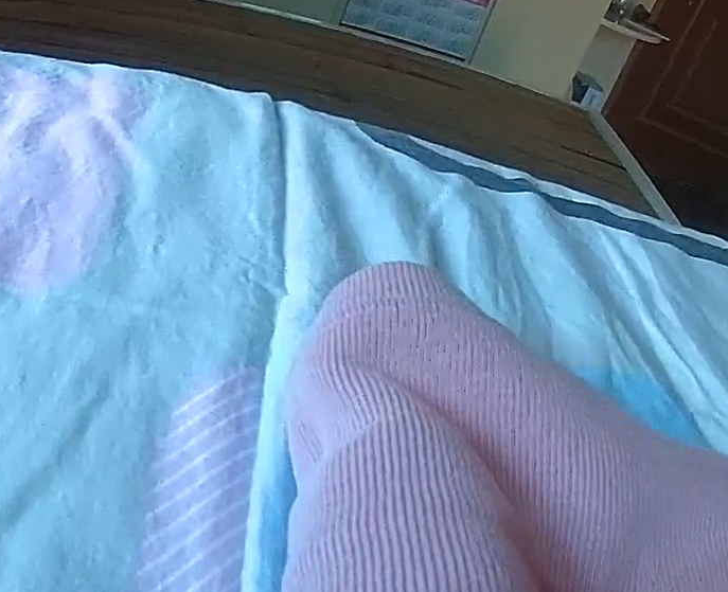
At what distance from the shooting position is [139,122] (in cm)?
31.1

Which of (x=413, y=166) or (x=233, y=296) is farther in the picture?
(x=413, y=166)

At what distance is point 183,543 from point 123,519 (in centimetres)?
1.5

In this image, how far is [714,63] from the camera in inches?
110.72

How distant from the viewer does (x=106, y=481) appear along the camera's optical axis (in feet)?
0.559

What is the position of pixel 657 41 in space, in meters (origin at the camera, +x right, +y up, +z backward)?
(0.992, 0.926, -2.526)

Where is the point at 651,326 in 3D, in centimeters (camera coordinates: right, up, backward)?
(11.6, -0.9, -30.6)

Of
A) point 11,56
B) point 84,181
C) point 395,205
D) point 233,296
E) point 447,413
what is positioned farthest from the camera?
point 11,56

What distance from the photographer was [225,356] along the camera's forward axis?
0.215m

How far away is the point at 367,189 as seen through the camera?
31.1 cm

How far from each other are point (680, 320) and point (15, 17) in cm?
142.7

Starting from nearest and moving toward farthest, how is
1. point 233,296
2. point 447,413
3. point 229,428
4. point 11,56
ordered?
point 447,413 < point 229,428 < point 233,296 < point 11,56

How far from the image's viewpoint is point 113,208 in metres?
0.257

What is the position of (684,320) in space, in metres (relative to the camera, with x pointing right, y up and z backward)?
(0.136, -0.006, -0.318)

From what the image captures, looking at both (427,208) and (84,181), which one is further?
(427,208)

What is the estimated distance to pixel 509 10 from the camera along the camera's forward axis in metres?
2.242

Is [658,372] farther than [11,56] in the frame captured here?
No

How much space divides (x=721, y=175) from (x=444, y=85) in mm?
1984

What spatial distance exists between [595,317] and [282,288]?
11.8cm

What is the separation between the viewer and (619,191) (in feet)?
4.826

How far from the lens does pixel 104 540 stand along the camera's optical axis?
158 mm

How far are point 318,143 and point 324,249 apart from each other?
0.082 meters

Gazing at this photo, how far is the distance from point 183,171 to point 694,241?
264 millimetres
